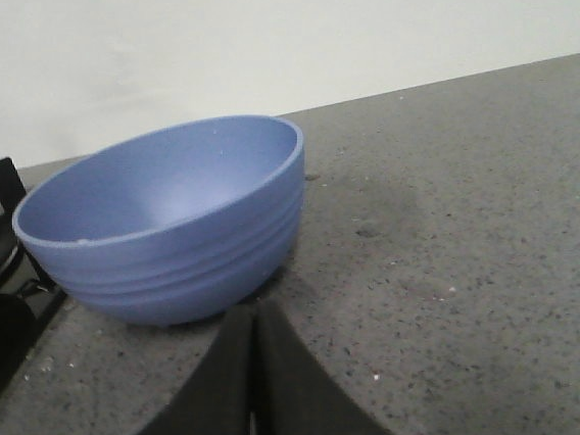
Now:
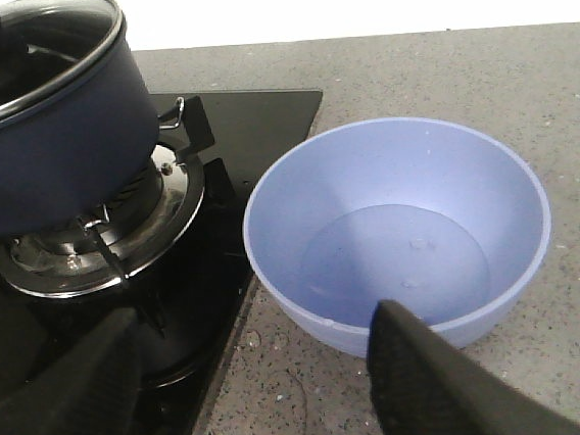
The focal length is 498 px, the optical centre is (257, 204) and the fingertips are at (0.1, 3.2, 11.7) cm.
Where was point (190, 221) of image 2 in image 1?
out of view
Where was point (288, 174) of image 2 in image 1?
[79, 180]
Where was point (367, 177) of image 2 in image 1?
[168, 187]
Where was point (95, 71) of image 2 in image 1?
out of view
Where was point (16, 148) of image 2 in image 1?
out of view
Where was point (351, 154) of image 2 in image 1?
[147, 165]
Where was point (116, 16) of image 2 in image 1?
out of view
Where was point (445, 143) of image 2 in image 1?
[233, 137]
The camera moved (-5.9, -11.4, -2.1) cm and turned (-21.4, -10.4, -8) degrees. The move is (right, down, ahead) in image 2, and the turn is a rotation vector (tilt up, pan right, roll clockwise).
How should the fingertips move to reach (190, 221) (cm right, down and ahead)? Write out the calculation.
Match in image 1: out of view, so can't triangulate
Depth ~ 37.3 cm
Right of the camera = (x - centre x) * depth / focal length = (190 - 257) * 37.3 / 498 = -5.0 cm
Down from the camera = (y - centre y) * depth / focal length = (221 - 204) * 37.3 / 498 = 1.3 cm
From the fingertips = (right, down, depth) - fingertips = (-5.0, 1.3, 37.3) - (0.1, 3.2, 11.7) = (-5.1, -1.9, 25.6) cm
Is that point where the fingertips would close? no
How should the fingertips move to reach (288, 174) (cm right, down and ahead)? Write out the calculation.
Match in image 1: (79, 180)
Lens distortion: small
Corrected for the turn = (79, 180) rotated by (21.4, 10.4, 8) degrees = (183, -34)
Parallax in y = -34 - 174 = -208 px
Pixels from centre = -34 - 204 = -238 px
Depth = (focal length * move down - pixels from centre * move ahead) / parallax = (498 * (-11.4) - (-238) * (-2.1)) / (-208) = (-5677.2 - 499.8) / (-208) = -6177 / (-208) = 29.7 cm
Right of the camera = (x - centre x) * depth / focal length = (288 - 257) * 29.7 / 498 = 1.8 cm
Down from the camera = (y - centre y) * depth / focal length = (174 - 204) * 29.7 / 498 = -1.8 cm
From the fingertips = (right, down, depth) - fingertips = (1.8, -1.8, 29.7) - (0.1, 3.2, 11.7) = (1.7, -5.0, 18.0) cm
Is that point where the fingertips would close? no
